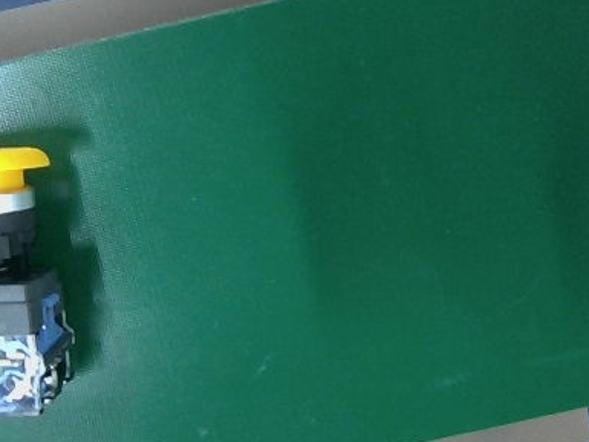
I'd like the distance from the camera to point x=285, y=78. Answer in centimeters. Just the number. 22.9
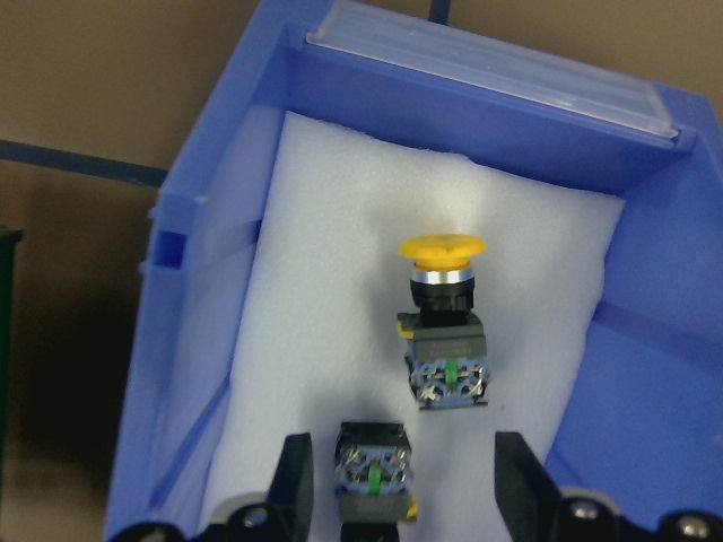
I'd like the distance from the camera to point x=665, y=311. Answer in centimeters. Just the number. 23.5
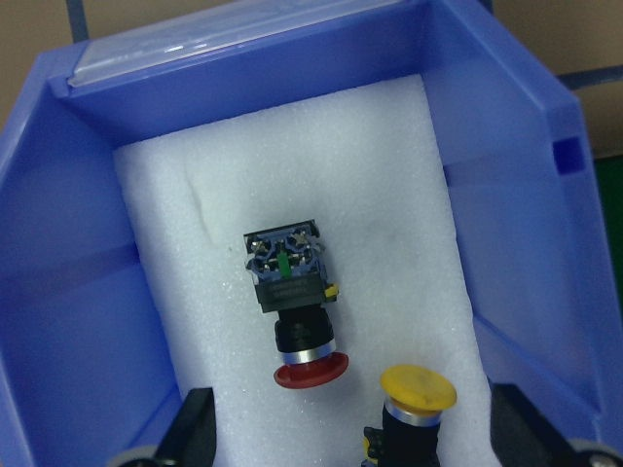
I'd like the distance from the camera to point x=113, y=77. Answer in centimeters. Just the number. 20.6
